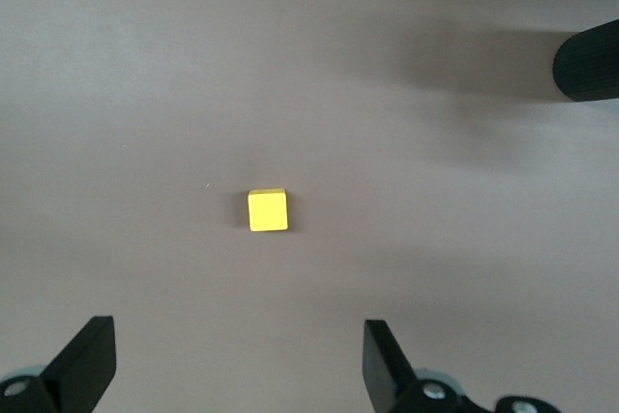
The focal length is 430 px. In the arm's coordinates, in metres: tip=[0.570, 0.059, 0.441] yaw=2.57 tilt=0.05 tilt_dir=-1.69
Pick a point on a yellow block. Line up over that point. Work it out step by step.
Yellow block: pixel (266, 202)
Spot straight below the gripper: (266, 200)
Gap right in the image ≈ 0.000 m
Gap up in the image ≈ -0.002 m
Image right, in the arm's axes = (cos(yaw), sin(yaw)) = (cos(2.57), sin(2.57)) = (-0.841, 0.541)
Image up, in the arm's axes = (-sin(yaw), cos(yaw)) = (-0.541, -0.841)
Move = gap right · image right + gap up · image up = 0.000 · (-0.841, 0.541) + (-0.002) · (-0.541, -0.841) = (0.001, 0.002) m
New position = tip + move = (0.570, 0.059) + (0.001, 0.002) = (0.571, 0.061) m
Distance to move = √(0.001² + 0.002²) = 0.002 m
Lined up already (within 0.02 m)? 0.002 < 0.02, so yes
